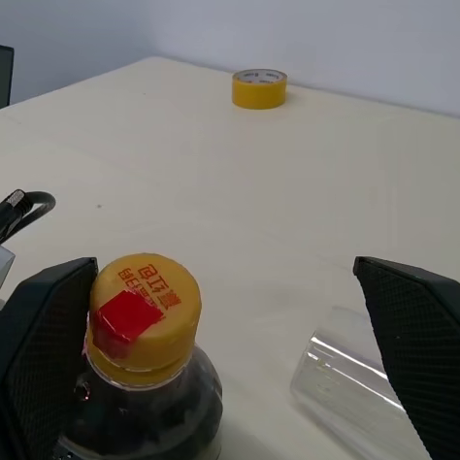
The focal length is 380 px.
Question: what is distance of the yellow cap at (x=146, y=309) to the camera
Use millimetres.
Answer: The camera is 93 mm from the yellow cap at (x=146, y=309).

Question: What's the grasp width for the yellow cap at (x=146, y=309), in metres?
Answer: Best guess: 0.026 m.

